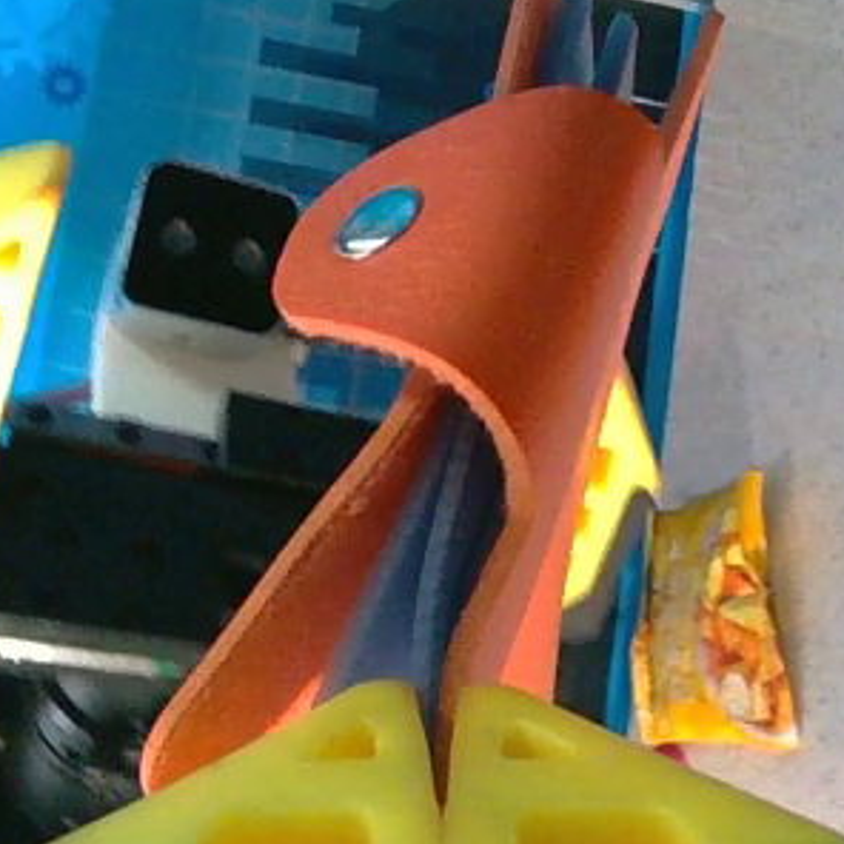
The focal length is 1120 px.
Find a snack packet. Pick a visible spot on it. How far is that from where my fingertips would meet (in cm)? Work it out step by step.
Where the fingertips would meet: pixel (445, 748), depth ~ 9.3 cm
Snack packet: pixel (714, 680), depth ~ 55.3 cm
Ahead = object depth - fingertip depth = 55.3 - 9.3 = 46.0 cm
Right of the fingertips ~ 14.0 cm
Down from the fingertips ~ 13.7 cm
Distance = sqrt(ahead**2 + right**2 + down**2) = sqrt(46.0**2 + 14.0**2 + 13.7**2) = 50.0 cm
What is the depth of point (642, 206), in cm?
12.9
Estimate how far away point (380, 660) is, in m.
0.101
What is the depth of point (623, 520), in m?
0.215
